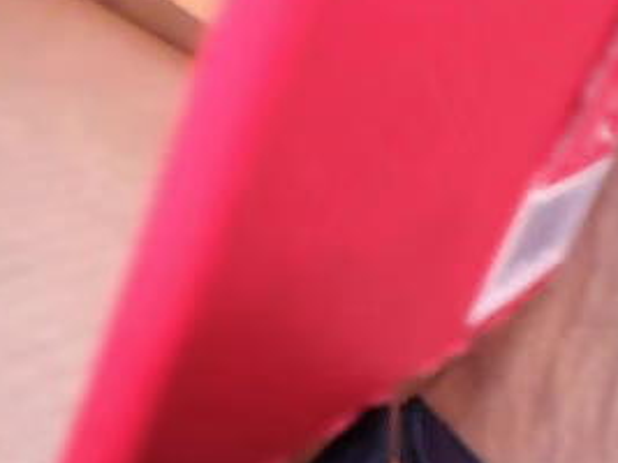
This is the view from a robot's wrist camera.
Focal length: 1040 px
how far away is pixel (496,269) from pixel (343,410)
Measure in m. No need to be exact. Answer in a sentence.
The distance from pixel (343,410) to pixel (496,269) is 0.04 m.

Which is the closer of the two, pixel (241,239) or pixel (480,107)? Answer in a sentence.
Comparing pixel (241,239) with pixel (480,107), the nearer to the camera is pixel (241,239).

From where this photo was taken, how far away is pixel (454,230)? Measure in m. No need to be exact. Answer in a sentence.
From the look of it, pixel (454,230) is 0.12 m from the camera.

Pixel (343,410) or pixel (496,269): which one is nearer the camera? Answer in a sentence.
Of pixel (343,410) and pixel (496,269), the camera is closer to pixel (343,410).

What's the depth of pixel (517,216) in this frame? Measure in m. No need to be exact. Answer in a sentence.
In this image, the depth of pixel (517,216) is roughly 0.14 m.

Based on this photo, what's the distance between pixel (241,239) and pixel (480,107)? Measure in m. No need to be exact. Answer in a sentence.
Measured in 3D, the distance from pixel (241,239) to pixel (480,107) is 0.04 m.

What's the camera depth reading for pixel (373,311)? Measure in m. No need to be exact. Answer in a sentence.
The image puts pixel (373,311) at a depth of 0.11 m.

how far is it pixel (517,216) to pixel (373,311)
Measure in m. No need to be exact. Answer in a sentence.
As the crow flies, pixel (517,216) to pixel (373,311) is 0.04 m.

